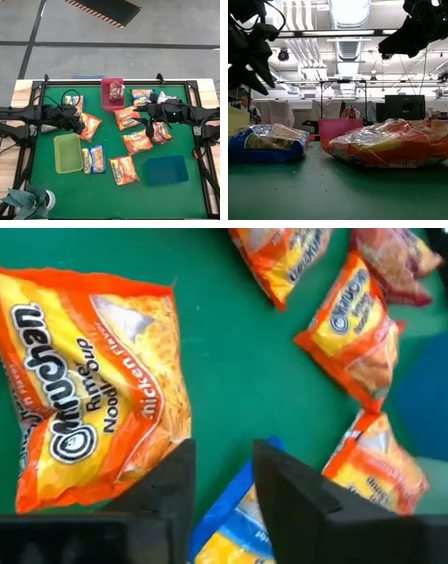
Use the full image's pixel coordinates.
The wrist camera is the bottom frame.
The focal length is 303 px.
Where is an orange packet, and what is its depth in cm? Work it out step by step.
Location: (92, 405)
Opposite edges: (9, 381), (180, 351)
Size in pixels = sqrt((180 - 9)^2 + (381 - 351)^2) = 174 px
True size: about 9.6 cm
Depth = focal length * true size / size in pixels = 303 * 9.6 / 174 = 16.7 cm
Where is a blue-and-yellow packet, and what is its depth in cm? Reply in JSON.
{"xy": [232, 527], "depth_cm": 20.5}
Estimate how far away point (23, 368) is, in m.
0.141
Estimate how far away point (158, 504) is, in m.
0.061
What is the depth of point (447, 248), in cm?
47.4
